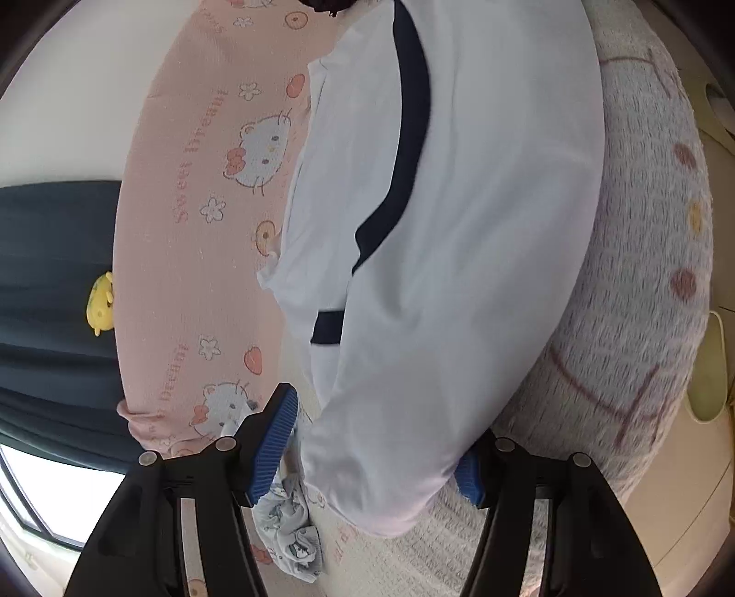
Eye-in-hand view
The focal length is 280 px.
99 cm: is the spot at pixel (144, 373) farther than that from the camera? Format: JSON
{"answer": false}
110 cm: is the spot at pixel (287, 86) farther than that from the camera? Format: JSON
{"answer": false}
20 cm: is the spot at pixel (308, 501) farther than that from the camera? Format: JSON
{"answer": true}
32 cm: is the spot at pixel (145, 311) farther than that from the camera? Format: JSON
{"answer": true}
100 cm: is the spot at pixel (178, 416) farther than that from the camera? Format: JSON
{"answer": false}
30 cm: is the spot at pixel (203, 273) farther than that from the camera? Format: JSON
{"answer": true}
